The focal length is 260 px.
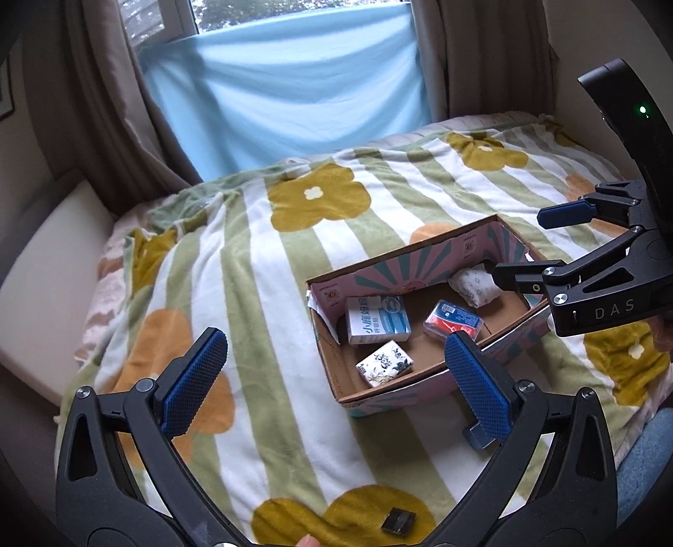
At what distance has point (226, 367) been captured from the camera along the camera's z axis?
0.34 m

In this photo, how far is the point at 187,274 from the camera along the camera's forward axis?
441 millimetres

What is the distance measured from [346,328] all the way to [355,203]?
0.32m

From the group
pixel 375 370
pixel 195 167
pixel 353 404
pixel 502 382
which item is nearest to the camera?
pixel 502 382

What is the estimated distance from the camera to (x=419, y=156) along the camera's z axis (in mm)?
709

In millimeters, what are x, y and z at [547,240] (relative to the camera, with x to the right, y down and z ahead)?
(421, -33, 395)

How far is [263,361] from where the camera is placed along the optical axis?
0.35 m

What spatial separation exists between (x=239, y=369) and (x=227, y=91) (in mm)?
952

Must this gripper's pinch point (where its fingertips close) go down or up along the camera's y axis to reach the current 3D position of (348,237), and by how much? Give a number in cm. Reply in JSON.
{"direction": "up", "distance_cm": 7.3}

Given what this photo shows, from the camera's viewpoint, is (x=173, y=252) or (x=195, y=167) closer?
(x=173, y=252)

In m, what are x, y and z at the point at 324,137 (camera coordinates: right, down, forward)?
(-0.052, -0.505, 1.018)

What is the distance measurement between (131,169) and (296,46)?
765mm

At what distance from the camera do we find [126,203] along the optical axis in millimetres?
758

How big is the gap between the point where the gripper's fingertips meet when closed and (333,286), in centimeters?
22.6

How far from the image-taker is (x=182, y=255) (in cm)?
47.9

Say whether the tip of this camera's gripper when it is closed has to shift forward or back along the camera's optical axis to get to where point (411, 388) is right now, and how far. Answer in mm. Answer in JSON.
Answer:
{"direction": "forward", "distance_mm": 103}

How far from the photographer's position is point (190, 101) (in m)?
0.75

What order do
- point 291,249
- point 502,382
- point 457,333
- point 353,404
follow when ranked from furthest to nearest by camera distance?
1. point 291,249
2. point 353,404
3. point 457,333
4. point 502,382

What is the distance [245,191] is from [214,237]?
225 mm

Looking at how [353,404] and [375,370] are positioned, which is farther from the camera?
[375,370]

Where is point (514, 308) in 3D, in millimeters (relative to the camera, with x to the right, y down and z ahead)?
(277, 80, 332)

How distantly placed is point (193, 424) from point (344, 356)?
0.26 metres

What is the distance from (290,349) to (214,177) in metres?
0.90

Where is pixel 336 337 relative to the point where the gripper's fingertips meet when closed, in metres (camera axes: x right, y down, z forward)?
(-0.001, 0.078, 0.223)

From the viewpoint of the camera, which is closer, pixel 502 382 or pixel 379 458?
pixel 502 382

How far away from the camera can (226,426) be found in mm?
295

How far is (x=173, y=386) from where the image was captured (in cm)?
6.9
